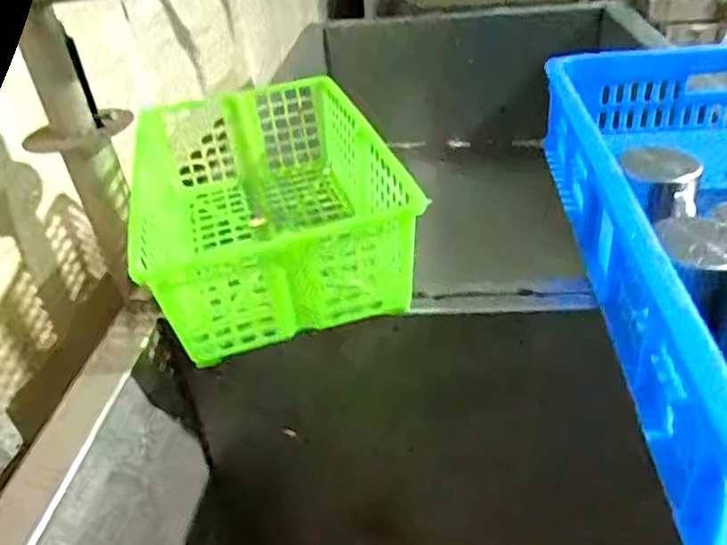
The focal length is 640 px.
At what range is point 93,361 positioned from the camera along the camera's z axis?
1.670 feet

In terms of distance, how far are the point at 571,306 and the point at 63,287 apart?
590 millimetres

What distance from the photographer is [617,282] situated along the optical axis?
483 mm

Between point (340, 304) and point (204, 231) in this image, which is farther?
point (204, 231)

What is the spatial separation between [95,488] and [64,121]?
0.330 m

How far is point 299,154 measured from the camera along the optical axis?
0.752 meters

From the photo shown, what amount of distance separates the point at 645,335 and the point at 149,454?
0.384 metres

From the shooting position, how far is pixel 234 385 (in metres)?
0.730

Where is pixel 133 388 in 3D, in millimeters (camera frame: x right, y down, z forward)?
(-179, 91, 495)

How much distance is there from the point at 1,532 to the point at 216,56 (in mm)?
1094

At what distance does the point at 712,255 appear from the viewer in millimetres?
414

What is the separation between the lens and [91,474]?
43.6 centimetres

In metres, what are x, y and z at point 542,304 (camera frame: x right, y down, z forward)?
(0.144, 0.026, 0.512)

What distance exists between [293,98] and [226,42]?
0.769 metres

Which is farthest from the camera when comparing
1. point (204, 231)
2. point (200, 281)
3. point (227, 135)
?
point (227, 135)

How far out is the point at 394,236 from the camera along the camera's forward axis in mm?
476

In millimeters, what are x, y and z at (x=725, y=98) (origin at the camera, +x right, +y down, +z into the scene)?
(404, -194, 709)

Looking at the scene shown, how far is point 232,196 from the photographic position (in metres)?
0.716

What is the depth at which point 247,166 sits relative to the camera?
74.2cm

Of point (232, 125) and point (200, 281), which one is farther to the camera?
point (232, 125)

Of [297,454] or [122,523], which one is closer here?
[122,523]

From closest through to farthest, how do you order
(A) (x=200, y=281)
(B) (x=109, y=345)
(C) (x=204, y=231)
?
(A) (x=200, y=281) < (B) (x=109, y=345) < (C) (x=204, y=231)

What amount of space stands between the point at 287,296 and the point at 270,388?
0.274 metres
